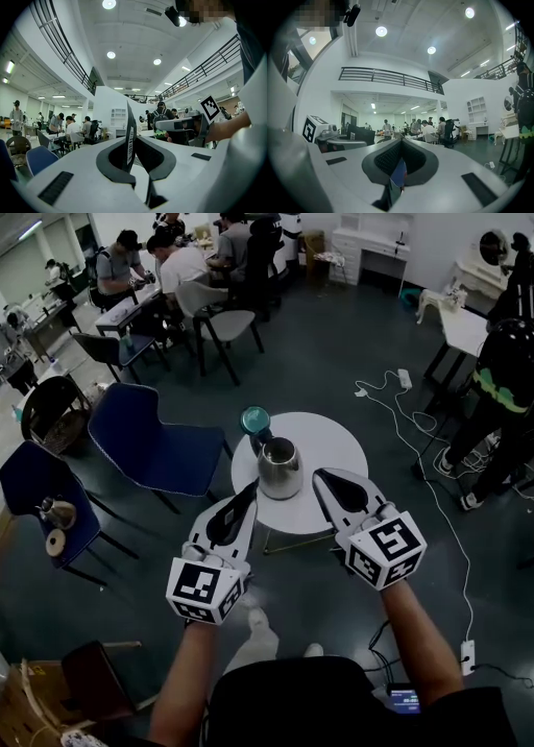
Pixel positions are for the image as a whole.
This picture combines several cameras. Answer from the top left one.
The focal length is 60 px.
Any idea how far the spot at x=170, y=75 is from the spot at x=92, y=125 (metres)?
Roughly 8.671 metres in a straight line.
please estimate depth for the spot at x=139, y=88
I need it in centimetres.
Approximately 1034.4 centimetres.
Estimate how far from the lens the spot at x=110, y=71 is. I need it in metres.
It's 6.365 metres away.
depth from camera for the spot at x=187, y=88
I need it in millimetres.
About 3338 millimetres from the camera.
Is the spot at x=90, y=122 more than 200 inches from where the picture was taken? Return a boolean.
False
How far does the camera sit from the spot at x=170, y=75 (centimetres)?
Somewhere near 660.8 centimetres.
